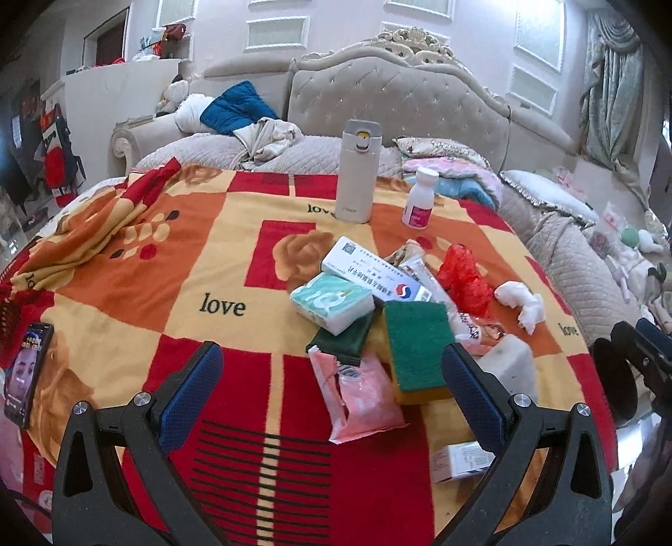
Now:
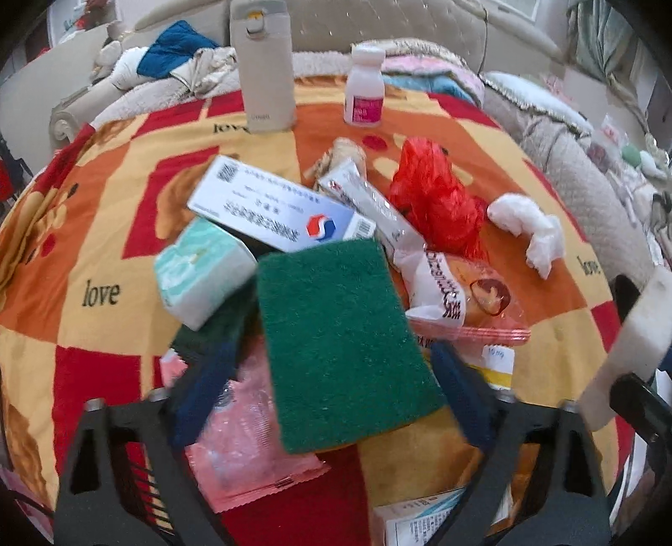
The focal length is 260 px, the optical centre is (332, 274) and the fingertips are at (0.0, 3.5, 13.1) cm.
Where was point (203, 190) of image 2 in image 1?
[332, 255]
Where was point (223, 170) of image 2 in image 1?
[346, 246]
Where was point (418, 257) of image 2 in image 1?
[454, 314]
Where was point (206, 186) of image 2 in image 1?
[334, 253]
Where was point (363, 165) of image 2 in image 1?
[423, 259]
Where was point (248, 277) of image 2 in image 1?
[367, 312]
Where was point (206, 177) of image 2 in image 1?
[334, 248]
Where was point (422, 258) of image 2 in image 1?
[456, 314]
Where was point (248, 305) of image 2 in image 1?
[364, 329]
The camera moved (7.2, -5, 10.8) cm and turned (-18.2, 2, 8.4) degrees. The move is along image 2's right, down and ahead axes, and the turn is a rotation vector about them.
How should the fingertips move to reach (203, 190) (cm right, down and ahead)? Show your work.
Same point in image 1: (332, 255)
Lens distortion: too large to triangulate
Depth by eye ≈ 15.7 cm
Right of the camera ≈ -8.9 cm
Down from the camera ≈ -5.9 cm
From the fingertips = (right, down, depth) − fingertips = (-8.9, -5.9, 15.7) − (0.0, 3.5, 13.1) = (-8.9, -9.4, 2.6) cm
Between the fingers? no
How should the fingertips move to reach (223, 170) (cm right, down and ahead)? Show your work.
Same point in image 1: (346, 246)
Lens distortion: too large to triangulate
Depth by eye ≈ 16.1 cm
Right of the camera ≈ -7.7 cm
Down from the camera ≈ -7.3 cm
From the fingertips = (right, down, depth) − fingertips = (-7.7, -7.3, 16.1) − (0.0, 3.5, 13.1) = (-7.7, -10.8, 3.0) cm
Between the fingers? no
